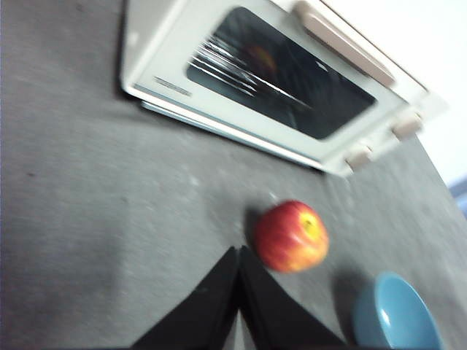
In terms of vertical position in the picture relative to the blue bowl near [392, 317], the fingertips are further up.
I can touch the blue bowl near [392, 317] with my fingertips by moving 19.9 centimeters to the right, 25.4 centimeters down and 23.6 centimeters forward.
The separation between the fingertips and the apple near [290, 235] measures 21.4 centimeters.
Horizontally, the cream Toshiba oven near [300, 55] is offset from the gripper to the right.
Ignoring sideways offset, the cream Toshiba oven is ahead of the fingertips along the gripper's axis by 24.4 centimeters.
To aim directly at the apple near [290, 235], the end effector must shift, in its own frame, down.
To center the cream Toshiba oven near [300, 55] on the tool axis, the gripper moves 6.0 centimeters to the right and 6.8 centimeters up.
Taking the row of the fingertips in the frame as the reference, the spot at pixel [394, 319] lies below it.
